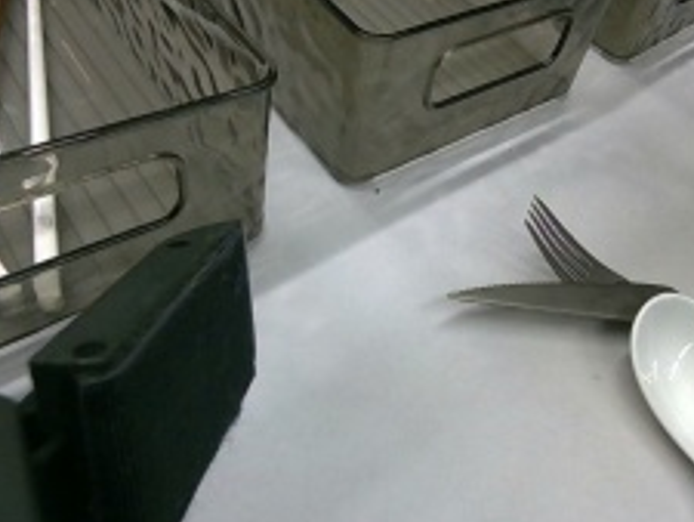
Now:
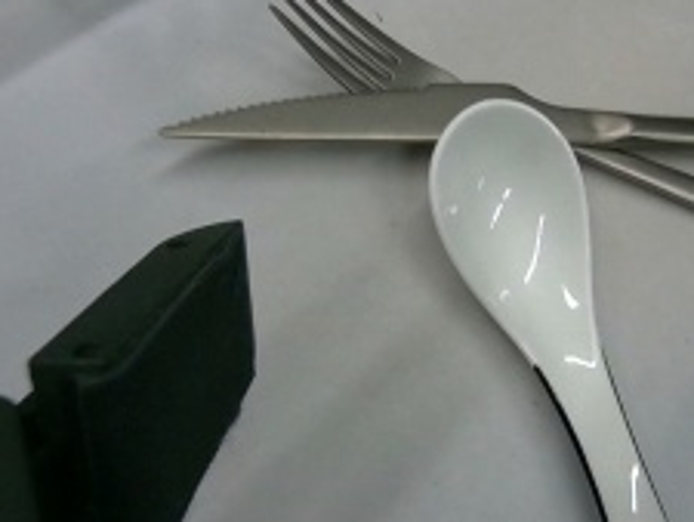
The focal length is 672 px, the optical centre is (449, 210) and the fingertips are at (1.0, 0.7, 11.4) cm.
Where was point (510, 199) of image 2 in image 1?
[683, 360]
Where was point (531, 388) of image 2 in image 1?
out of view
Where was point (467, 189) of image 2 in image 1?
[655, 351]
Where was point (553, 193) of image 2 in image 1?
out of view
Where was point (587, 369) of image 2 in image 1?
out of view
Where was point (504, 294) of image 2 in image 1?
[686, 431]
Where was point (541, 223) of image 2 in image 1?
out of view
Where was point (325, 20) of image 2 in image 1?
[551, 233]
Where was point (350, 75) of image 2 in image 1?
[563, 271]
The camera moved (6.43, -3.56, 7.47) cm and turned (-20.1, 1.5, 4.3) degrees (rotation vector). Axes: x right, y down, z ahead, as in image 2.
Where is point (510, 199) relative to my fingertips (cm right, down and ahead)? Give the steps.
Match in image 1: (683, 360)
Lens distortion: small
Corrected for the turn = (683, 360) rotated by (20.1, -1.5, -4.3) degrees = (662, 104)
Disparity in x = 662 − 510 = 152 px
Pixels from centre = 662 − 449 = 213 px
Depth = (focal length × move right − pixels from centre × move ahead) / disparity = (672 × 6.43 − 213 × 7.47) / 152 = (4320.96 − 1591.11) / 152 = 2729.85 / 152 = 18.0 cm
Right of the camera = (x − centre x) × depth / focal length = (510 − 449) × 18.0 / 672 = 1.6 cm
Down from the camera = (y − centre y) × depth / focal length = (199 − 210) × 18.0 / 672 = -0.3 cm
From the fingertips = (right, down, depth) − fingertips = (1.6, -0.3, 18.0) − (1.0, 0.7, 11.4) = (0.6, -1.0, 6.6) cm
Between the fingers? no
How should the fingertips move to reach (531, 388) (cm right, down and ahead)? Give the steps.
Match in image 1: out of view, so can't triangulate
Estimated depth ≈ 17.2 cm
Right of the camera = (x − centre x) × depth / focal length = (531 − 449) × 17.2 / 672 = 2.1 cm
Down from the camera = (y − centre y) × depth / focal length = (388 − 210) × 17.2 / 672 = 4.6 cm
From the fingertips = (right, down, depth) − fingertips = (2.1, 4.6, 17.2) − (1.0, 0.7, 11.4) = (1.1, 3.9, 5.8) cm
Between the fingers? no
